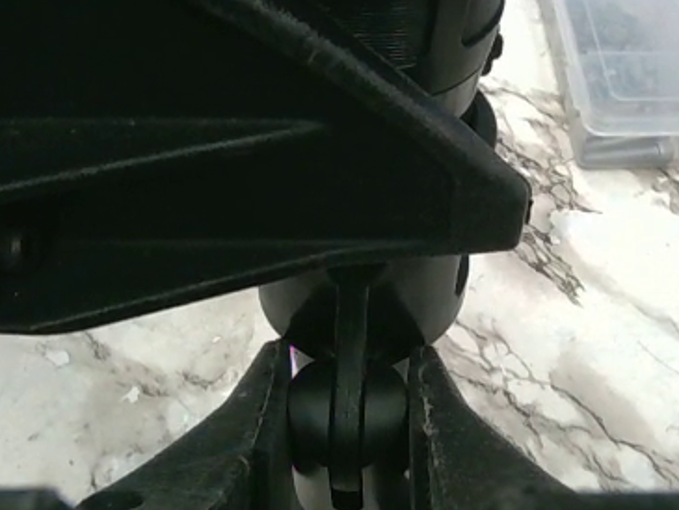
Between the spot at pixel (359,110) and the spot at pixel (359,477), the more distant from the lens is the spot at pixel (359,477).
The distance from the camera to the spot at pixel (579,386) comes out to 32.1 centimeters.
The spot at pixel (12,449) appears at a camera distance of 31.8 centimeters.
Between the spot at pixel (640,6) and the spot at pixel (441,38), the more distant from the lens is the spot at pixel (640,6).
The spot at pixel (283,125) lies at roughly 9.3 centimeters from the camera.
